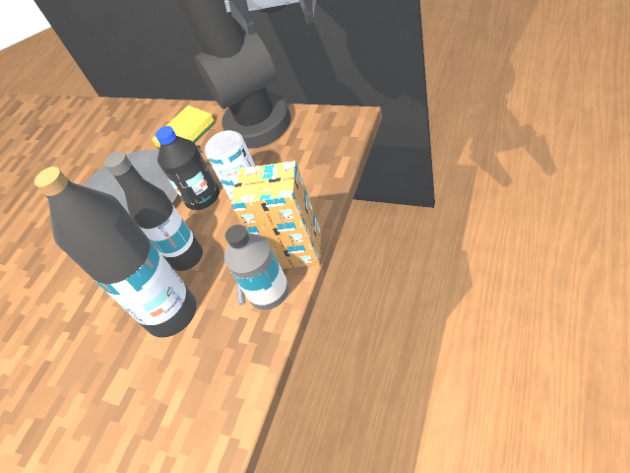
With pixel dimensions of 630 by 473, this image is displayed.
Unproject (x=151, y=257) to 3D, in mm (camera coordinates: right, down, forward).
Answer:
(-218, 28, 695)

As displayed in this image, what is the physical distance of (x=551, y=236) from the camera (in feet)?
4.96

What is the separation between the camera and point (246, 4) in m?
0.59

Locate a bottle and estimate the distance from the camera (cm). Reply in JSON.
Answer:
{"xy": [186, 169], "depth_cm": 86.8}

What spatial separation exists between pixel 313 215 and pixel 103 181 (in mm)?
484

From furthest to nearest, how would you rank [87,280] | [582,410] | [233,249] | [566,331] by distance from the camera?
[566,331], [582,410], [87,280], [233,249]

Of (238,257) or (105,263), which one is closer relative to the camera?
(105,263)

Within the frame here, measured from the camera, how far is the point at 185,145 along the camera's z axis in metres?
0.86

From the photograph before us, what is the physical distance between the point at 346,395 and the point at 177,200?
70.9cm

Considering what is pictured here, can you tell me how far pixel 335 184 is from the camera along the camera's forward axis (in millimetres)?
903

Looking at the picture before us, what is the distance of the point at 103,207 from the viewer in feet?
2.03

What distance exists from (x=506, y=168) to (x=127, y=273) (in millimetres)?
1369

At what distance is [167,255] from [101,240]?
217 mm

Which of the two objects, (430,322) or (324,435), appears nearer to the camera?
(324,435)

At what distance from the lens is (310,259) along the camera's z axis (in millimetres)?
796

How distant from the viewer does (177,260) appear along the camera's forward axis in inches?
33.15

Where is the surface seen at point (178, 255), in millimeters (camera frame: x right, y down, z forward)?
(-217, 31, 833)

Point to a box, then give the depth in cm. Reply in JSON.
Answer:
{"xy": [279, 212], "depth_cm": 70.9}

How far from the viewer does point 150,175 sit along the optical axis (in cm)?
102.5
